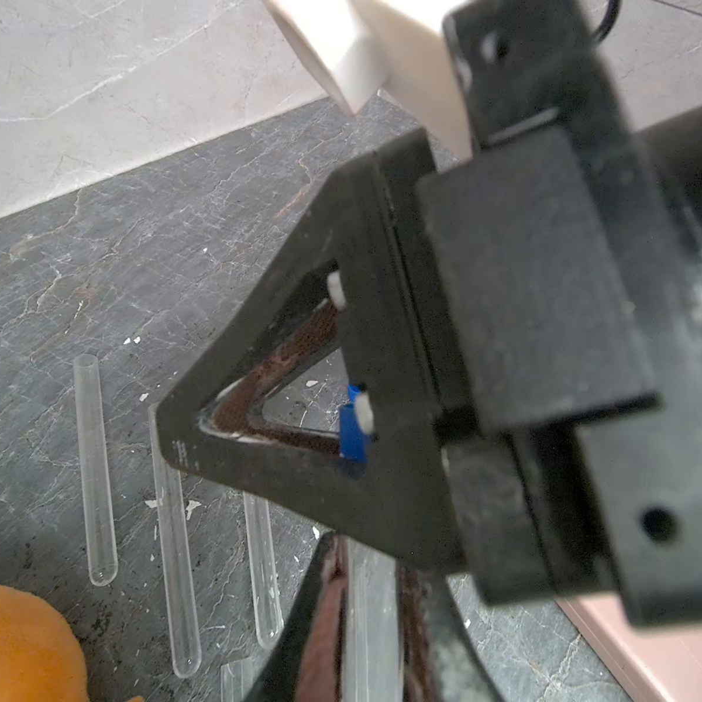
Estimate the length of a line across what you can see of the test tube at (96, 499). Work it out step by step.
Real size ≈ 15.9 cm
Edge pixels: (82, 355), (105, 585)
Size in the image = √((105 - 82)² + (585 - 355)²) = 231 px
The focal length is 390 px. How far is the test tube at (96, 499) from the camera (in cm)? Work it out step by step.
Depth = focal length · real size / size in the image = 390 · 15.9 / 231 = 26.8 cm
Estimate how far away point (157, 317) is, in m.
0.333
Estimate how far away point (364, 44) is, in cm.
9.6
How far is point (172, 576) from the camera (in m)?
0.227
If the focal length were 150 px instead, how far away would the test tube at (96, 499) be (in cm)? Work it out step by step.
Depth = focal length · real size / size in the image = 150 · 15.9 / 231 = 10.3 cm
